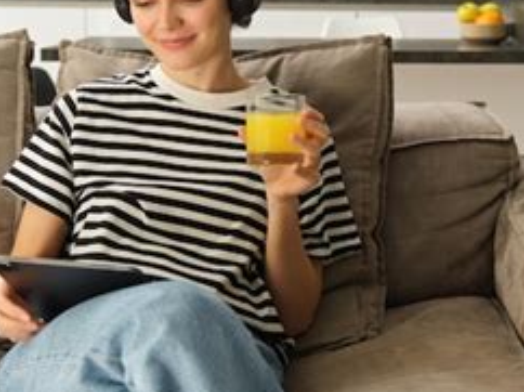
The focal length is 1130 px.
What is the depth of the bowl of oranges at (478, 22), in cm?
340.8
